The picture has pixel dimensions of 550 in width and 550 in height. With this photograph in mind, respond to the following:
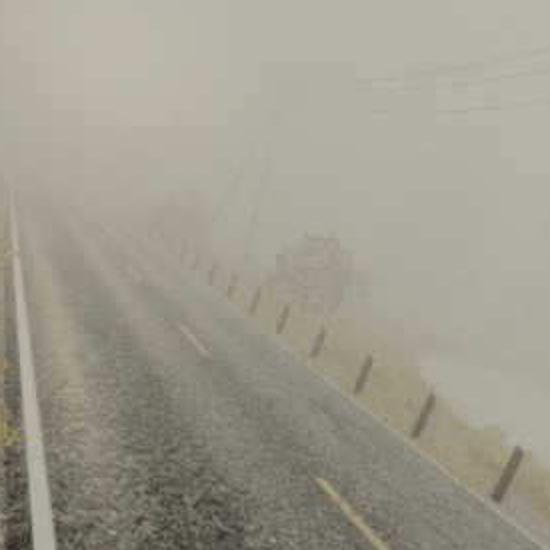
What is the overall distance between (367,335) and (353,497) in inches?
808

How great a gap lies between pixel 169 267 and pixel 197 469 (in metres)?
19.6

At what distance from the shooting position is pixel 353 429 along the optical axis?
11366mm

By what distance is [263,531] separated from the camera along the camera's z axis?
20.0ft

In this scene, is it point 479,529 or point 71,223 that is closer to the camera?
point 479,529

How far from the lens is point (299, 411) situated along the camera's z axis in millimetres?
11121

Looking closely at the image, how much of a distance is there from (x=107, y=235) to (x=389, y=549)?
2473 cm

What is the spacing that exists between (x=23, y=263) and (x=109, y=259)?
5.59 meters

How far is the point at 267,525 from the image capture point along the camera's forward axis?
625 cm

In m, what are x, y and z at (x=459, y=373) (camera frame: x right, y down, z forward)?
(8.90, 4.95, 31.17)

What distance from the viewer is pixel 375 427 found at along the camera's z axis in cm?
1228

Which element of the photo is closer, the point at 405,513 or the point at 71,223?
the point at 405,513

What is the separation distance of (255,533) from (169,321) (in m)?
9.27

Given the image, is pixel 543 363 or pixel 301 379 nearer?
pixel 301 379

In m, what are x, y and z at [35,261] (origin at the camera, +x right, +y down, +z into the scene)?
(-6.37, -0.27, 16.93)

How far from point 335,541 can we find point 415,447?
6.00 m

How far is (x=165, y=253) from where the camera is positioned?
110ft

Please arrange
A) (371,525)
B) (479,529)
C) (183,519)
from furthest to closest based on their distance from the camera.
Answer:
1. (479,529)
2. (371,525)
3. (183,519)

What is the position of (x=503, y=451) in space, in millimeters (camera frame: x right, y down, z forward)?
(4768, 3753, 13217)

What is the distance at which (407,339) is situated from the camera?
31.9m

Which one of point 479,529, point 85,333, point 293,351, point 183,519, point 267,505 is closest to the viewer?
point 183,519

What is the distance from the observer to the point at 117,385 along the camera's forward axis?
9102mm
